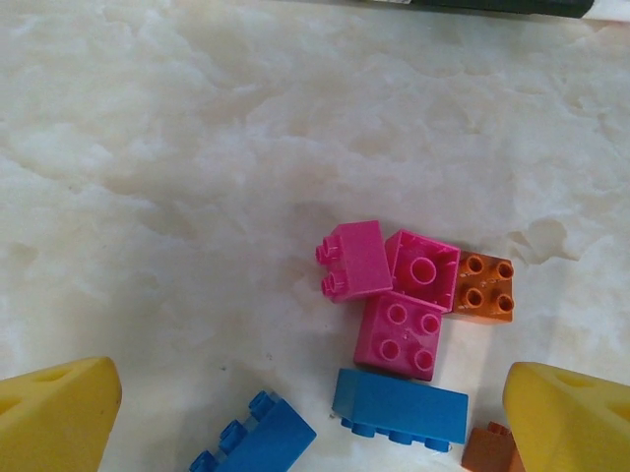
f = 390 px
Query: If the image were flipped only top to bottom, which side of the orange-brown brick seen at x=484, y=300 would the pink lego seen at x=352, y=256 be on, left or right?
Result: left
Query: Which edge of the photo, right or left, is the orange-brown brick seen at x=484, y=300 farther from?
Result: left
